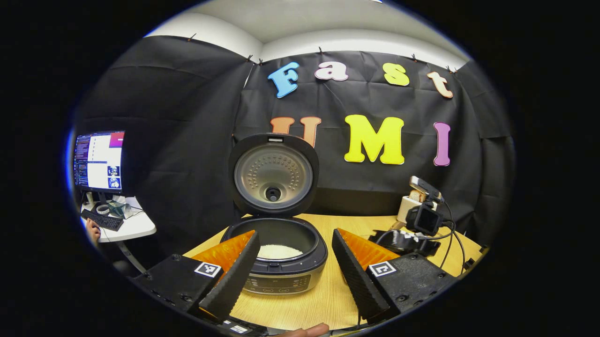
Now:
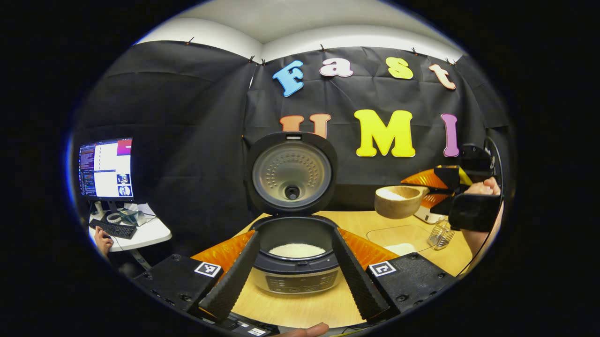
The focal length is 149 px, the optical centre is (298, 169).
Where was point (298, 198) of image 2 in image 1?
[279, 200]
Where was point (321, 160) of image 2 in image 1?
[303, 163]
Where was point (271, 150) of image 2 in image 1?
[253, 151]
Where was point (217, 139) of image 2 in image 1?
[207, 137]
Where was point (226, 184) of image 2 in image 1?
[213, 182]
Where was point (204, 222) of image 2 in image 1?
[189, 219]
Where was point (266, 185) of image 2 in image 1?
[247, 185]
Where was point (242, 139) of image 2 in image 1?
[232, 138]
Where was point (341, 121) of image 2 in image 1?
[331, 126]
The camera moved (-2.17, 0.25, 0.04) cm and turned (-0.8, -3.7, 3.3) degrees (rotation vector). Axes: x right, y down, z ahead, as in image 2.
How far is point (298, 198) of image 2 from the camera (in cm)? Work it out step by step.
Match in image 1: (279, 200)
Lens distortion: small
With the camera's turn undone = (279, 200) rotated by (0.8, 3.7, -3.3) degrees = (290, 198)
Parallax in x = 290 − 298 = -8 px, too small to triangulate
Estimated depth ≈ 38.8 cm
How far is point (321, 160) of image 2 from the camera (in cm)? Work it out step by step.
Match in image 1: (303, 163)
Lens distortion: small
With the camera's turn undone = (303, 163) rotated by (0.8, 3.7, -3.3) degrees = (312, 160)
Parallax in x = 312 − 321 = -9 px, too small to triangulate
Estimated depth ≈ 34.3 cm
